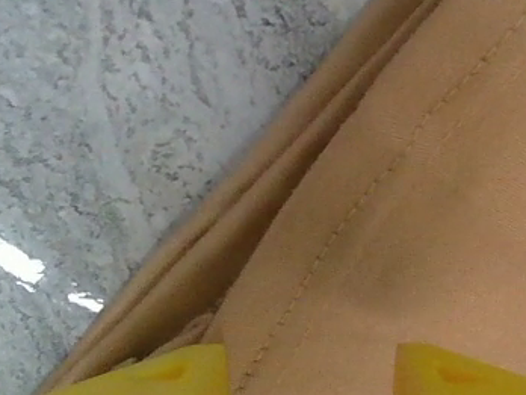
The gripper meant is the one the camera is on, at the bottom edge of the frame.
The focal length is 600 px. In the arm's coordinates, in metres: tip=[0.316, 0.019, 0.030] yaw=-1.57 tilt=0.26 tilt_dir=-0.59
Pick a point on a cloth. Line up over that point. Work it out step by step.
Cloth: at (508, 179)
Going straight down, the gripper lands at: (300, 337)
Offset right in the picture ≈ 0.036 m
Offset up in the picture ≈ 0.028 m
Picture right, in the arm's axes = (cos(yaw), sin(yaw)) = (cos(-1.57), sin(-1.57)) = (0.001, -1.000)
Picture up, in the arm's axes = (-sin(yaw), cos(yaw)) = (1.000, 0.001)
Move = offset right × picture right + offset up × picture up = 0.036 × (0.001, -1.000) + 0.028 × (1.000, 0.001) = (0.028, -0.036) m
New position = tip + move = (0.316, 0.019) + (0.028, -0.036) = (0.344, -0.017) m
Distance to move = √(0.028² + (-0.036)²) = 0.046 m
Already lined up (within 0.02 m)? 0.046 ≥ 0.02, so no
